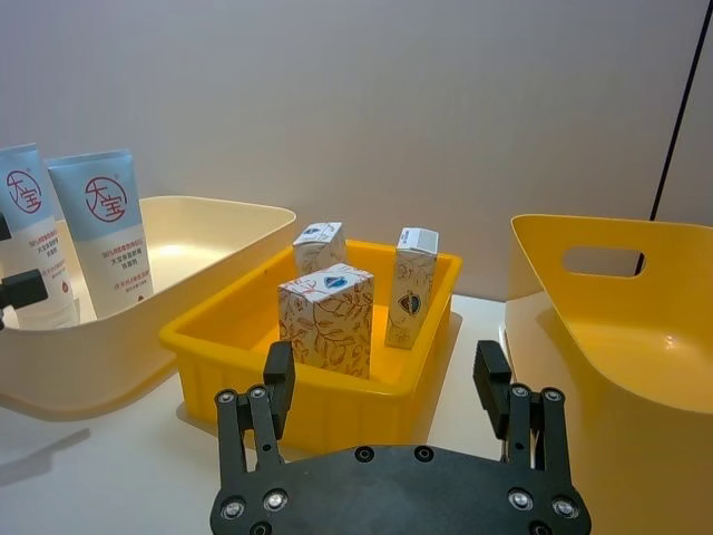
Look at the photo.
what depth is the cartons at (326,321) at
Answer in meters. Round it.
0.29
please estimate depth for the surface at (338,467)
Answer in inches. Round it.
5
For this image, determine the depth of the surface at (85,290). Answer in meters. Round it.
0.52
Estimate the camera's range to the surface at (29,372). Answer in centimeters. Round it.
30
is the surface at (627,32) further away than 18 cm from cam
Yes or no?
Yes.
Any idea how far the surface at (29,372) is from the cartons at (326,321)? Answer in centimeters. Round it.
21
